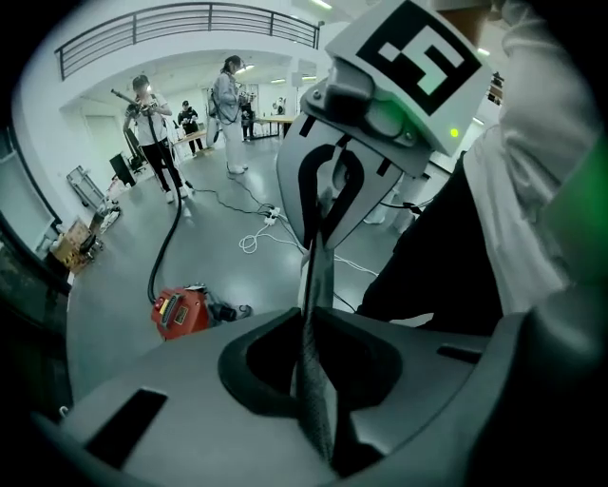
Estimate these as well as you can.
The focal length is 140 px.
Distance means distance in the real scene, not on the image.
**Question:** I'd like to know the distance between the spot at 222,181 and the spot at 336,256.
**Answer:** Approximately 183.5 cm

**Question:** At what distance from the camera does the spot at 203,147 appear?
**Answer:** Approximately 301.4 cm

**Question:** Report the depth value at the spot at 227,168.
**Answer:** Approximately 195.4 cm

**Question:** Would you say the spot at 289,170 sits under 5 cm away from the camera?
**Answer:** No

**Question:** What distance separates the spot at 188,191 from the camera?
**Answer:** Approximately 163.0 cm

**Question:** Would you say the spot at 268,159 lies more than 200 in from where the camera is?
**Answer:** No

